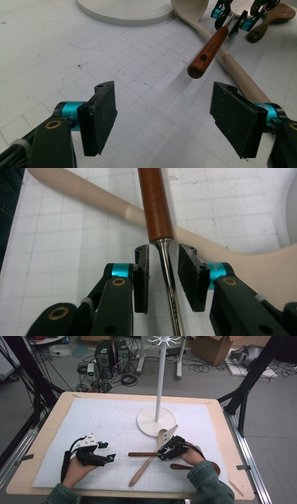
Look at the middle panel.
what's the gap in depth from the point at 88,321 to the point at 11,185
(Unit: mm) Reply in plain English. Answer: Roughly 200 mm.
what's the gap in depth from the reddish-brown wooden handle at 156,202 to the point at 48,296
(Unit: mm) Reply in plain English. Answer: Roughly 33 mm.
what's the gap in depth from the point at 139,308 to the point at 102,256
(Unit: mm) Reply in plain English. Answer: Roughly 57 mm.
